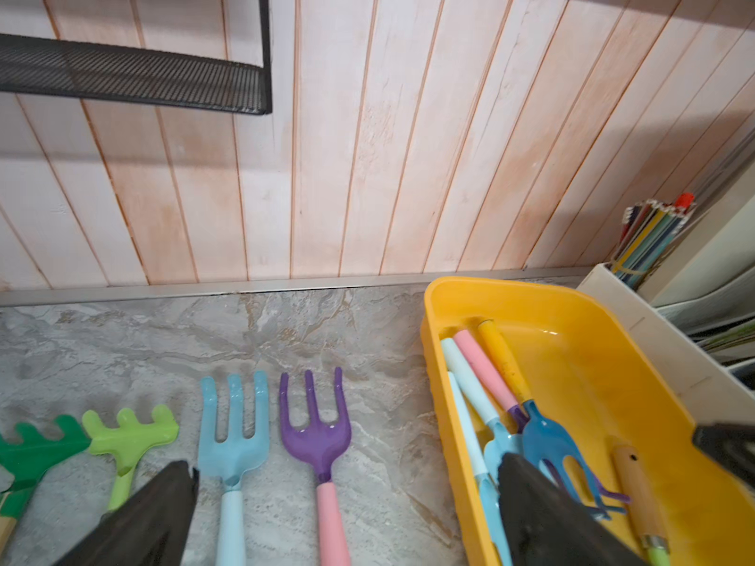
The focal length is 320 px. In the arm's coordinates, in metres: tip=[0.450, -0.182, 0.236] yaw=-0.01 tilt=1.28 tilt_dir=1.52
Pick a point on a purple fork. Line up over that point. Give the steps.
Purple fork: pixel (316, 436)
Going straight down, the gripper lands: below the image
Error right in the image ~ -0.003 m
Error up in the image ~ 0.096 m
Image right, in the arm's axes = (cos(yaw), sin(yaw)) = (cos(-0.01), sin(-0.01)) = (1.000, -0.010)
Image up, in the arm's axes = (-sin(yaw), cos(yaw)) = (0.010, 1.000)
Move = error right * image right + error up * image up = -0.003 * (1.000, -0.010) + 0.096 * (0.010, 1.000) = (-0.002, 0.096) m
Target = tip + move = (0.450, -0.182) + (-0.002, 0.096) = (0.448, -0.086) m
Distance to move = sqrt((-0.002)**2 + 0.096**2) = 0.096 m
Already lined up (within 0.02 m)? 0.096 >= 0.02, so no
